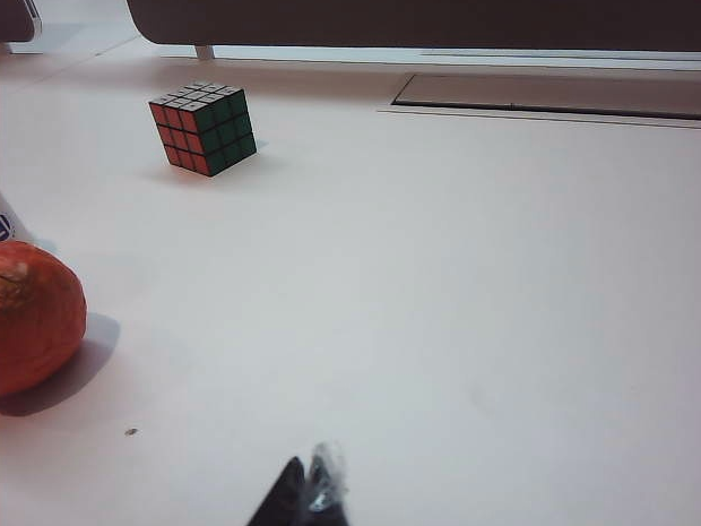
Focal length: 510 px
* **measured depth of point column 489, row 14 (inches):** 22.5
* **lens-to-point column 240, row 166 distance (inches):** 18.1
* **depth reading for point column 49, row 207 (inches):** 16.9
